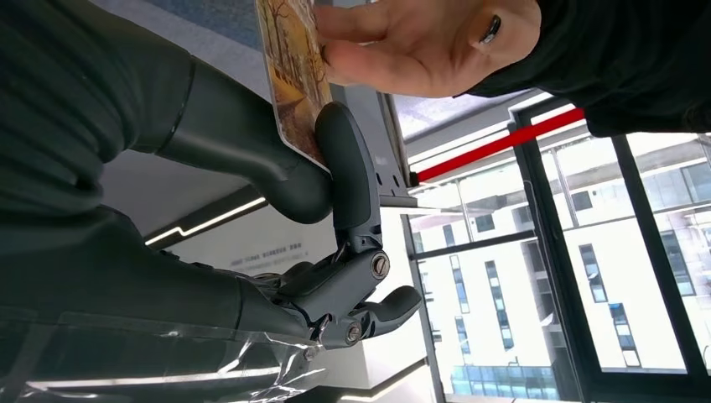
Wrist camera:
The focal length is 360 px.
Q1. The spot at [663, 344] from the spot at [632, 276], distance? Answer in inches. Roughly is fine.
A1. 21 inches

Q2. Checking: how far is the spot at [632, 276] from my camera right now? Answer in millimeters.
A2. 2980 millimeters

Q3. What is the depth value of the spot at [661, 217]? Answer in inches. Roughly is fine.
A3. 115 inches

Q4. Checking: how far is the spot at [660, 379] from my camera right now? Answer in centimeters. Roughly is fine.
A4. 276 centimeters

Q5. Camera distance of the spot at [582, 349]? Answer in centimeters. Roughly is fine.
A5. 308 centimeters

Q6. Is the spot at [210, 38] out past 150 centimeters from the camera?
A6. yes

